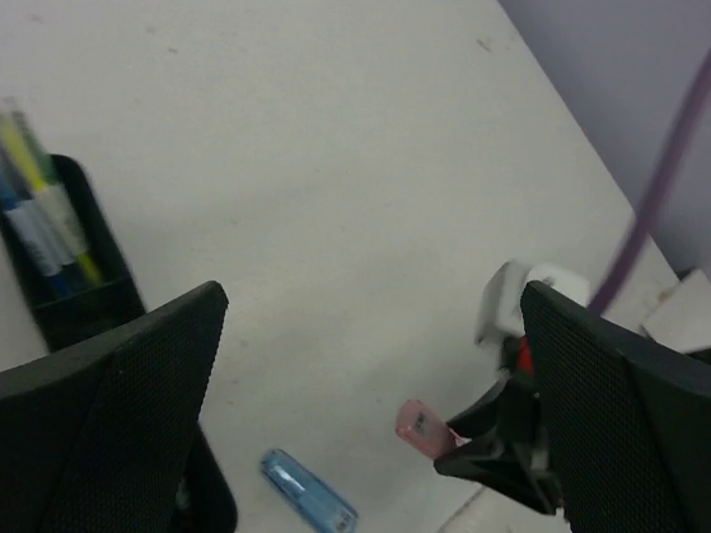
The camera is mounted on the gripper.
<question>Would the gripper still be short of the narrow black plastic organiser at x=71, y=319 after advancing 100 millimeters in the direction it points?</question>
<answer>No.</answer>
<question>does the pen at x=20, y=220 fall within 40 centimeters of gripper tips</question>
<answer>Yes.</answer>
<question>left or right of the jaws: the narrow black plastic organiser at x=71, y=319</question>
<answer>Left.</answer>
